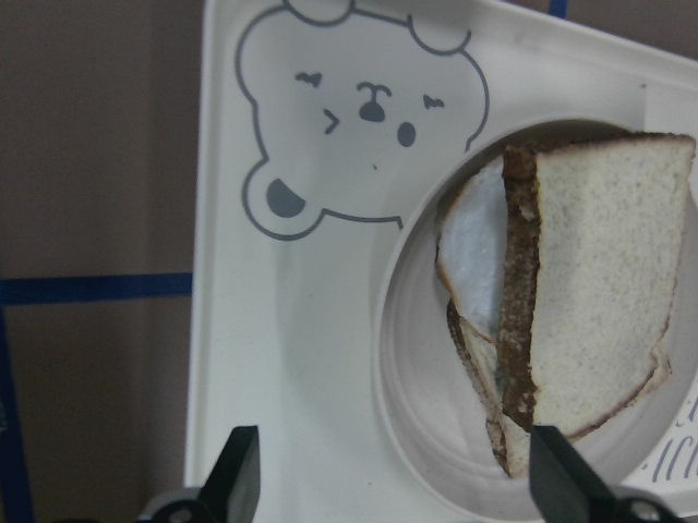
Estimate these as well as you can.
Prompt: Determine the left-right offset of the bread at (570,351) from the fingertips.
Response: Right: 84 mm.

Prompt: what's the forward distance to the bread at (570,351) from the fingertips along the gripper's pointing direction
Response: 67 mm.

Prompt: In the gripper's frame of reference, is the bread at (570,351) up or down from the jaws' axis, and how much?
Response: Up: 11 mm.

